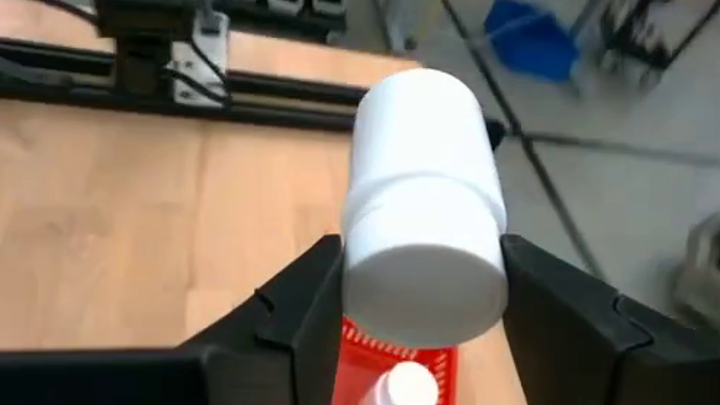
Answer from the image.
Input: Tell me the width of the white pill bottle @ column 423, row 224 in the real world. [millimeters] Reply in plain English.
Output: Close to 36 mm.
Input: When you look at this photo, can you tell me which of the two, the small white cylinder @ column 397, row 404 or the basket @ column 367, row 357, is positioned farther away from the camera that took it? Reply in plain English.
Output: It would be the basket.
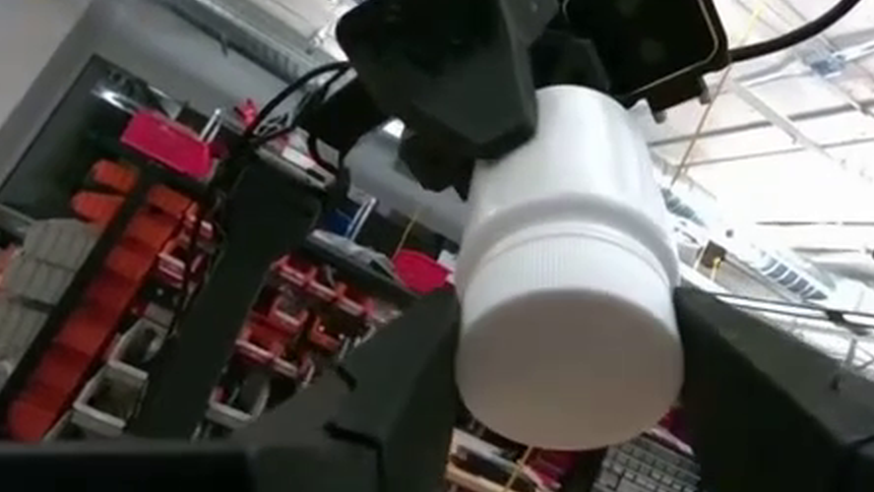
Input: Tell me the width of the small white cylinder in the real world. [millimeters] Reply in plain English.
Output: Close to 37 mm.
